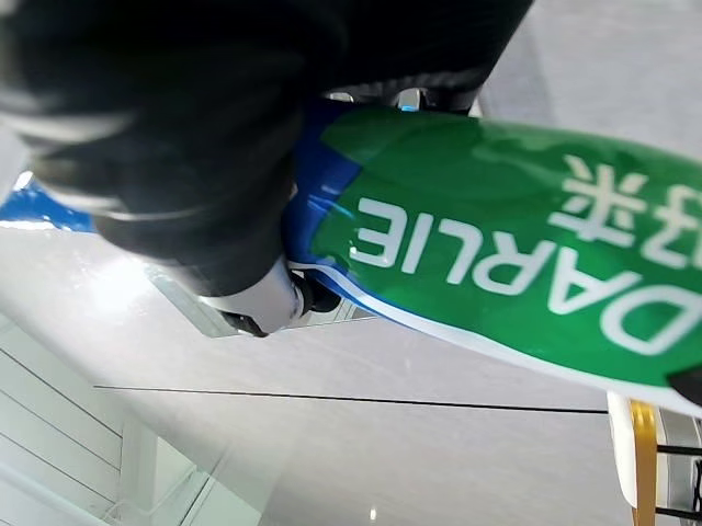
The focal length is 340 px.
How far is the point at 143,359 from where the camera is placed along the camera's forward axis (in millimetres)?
932

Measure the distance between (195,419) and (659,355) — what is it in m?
1.199

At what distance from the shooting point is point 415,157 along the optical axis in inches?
3.39

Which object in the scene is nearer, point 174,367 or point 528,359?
point 528,359

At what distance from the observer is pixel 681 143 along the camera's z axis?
258mm

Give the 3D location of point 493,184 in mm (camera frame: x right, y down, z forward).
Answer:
(37, -22, 80)

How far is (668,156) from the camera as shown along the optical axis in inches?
2.99

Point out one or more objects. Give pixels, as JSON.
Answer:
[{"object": "tube", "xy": [494, 251]}]

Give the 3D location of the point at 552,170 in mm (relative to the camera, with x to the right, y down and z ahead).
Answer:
(49, -24, 77)

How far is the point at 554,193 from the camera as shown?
0.077 metres

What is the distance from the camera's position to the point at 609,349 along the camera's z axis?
0.242ft

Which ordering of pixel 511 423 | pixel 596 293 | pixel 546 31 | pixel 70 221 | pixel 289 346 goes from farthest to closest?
pixel 289 346, pixel 511 423, pixel 546 31, pixel 70 221, pixel 596 293

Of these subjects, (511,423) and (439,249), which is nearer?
(439,249)

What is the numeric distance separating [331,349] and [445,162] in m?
0.511

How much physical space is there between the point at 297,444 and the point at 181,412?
424 millimetres

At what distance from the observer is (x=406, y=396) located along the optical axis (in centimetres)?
57.7

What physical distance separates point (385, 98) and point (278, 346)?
0.577 meters

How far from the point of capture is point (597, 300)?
0.073m
